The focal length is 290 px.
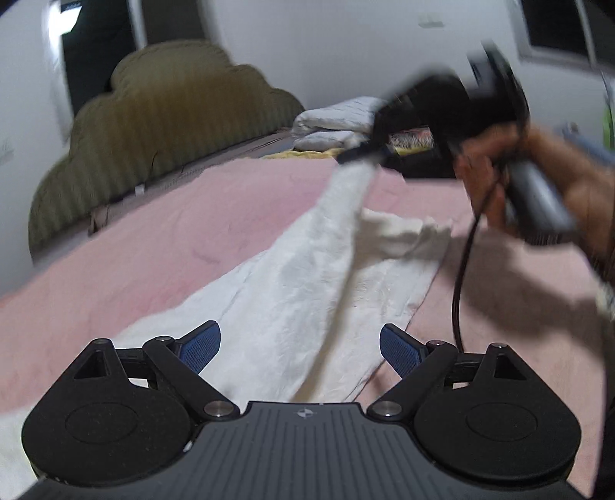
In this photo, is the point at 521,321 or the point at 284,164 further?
the point at 284,164

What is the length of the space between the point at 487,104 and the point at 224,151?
5.370ft

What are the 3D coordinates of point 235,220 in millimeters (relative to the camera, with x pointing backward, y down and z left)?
(-411, -54, 100)

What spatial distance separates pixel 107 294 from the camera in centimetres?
30.2

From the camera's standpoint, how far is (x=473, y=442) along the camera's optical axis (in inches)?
1.67

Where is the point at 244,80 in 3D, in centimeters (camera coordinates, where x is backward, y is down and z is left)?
(-158.6, -116.3, 38.8)

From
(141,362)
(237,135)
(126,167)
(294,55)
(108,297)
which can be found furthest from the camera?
(294,55)

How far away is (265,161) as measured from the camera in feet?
2.46

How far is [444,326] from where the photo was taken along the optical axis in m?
0.18

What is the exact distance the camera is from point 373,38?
4.847 feet

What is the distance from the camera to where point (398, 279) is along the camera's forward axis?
8.95 inches

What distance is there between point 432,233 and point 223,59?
5.889 feet

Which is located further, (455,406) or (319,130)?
(319,130)

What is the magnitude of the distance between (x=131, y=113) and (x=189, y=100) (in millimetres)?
359

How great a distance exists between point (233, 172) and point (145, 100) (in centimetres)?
94.5

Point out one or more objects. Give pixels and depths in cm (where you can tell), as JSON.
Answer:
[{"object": "black cable", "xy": [461, 276]}, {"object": "olive padded headboard", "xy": [161, 127], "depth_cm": 124.8}, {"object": "pink bed cover", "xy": [153, 246], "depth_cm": 40.0}]

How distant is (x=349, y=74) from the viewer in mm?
1738

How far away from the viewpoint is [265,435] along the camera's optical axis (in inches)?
1.97
